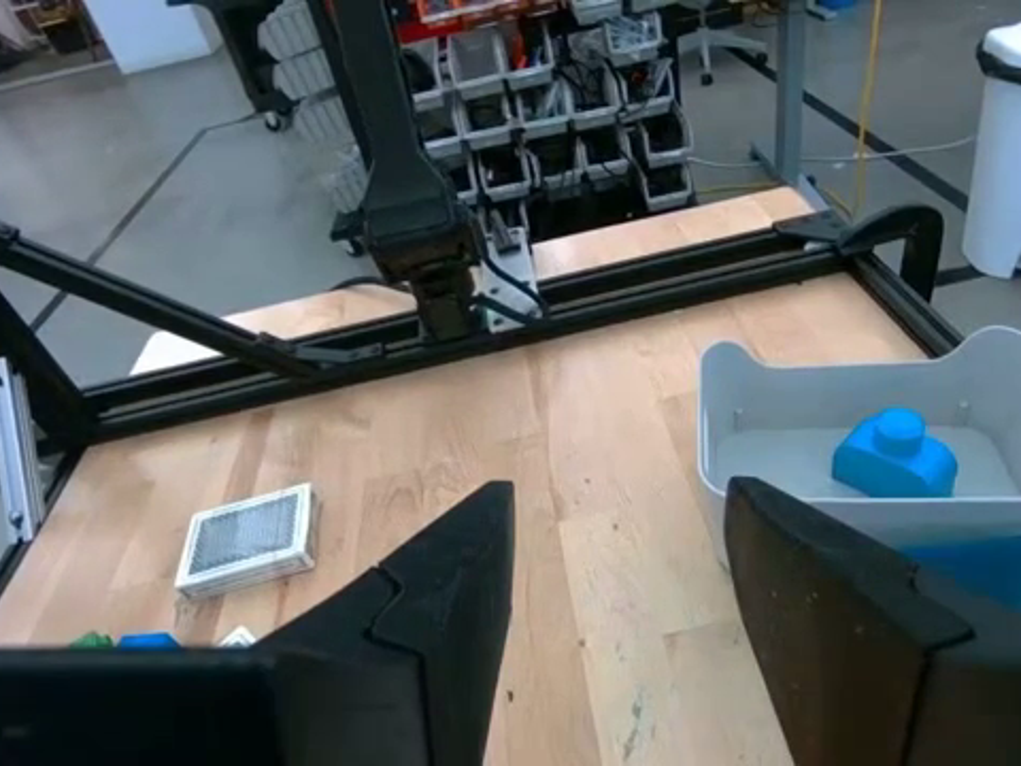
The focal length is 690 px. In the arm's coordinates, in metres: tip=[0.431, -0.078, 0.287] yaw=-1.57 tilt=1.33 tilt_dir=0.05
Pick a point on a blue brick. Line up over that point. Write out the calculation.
Blue brick: pixel (898, 452)
Spot straight below the gripper: below the image
Offset right in the image ≈ 0.156 m
Offset up in the image ≈ 0.231 m
Image right, in the arm's axes = (cos(yaw), sin(yaw)) = (cos(-1.57), sin(-1.57)) = (0.001, -1.000)
Image up, in the arm's axes = (-sin(yaw), cos(yaw)) = (1.000, 0.001)
Move = offset right * image right + offset up * image up = 0.156 * (0.001, -1.000) + 0.231 * (1.000, 0.001) = (0.231, -0.156) m
Goal = tip + move = (0.431, -0.078) + (0.231, -0.156) = (0.662, -0.234) m
Length of the move = sqrt(0.231^2 + (-0.156)^2) = 0.279 m
Lined up before the move (within 0.02 m)? 0.279 >= 0.02, so no
